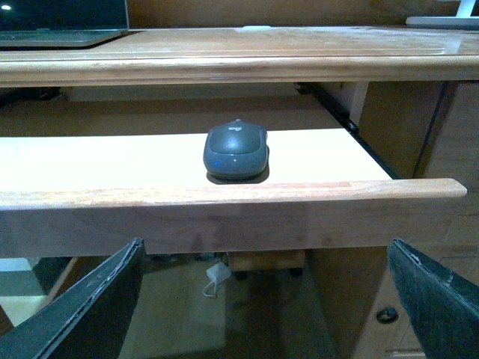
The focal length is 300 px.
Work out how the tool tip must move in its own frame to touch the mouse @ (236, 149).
1.2 cm left, then 3.2 cm down, then 15.7 cm forward
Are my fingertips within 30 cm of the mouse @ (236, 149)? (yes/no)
yes
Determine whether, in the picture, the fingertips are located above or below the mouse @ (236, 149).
below
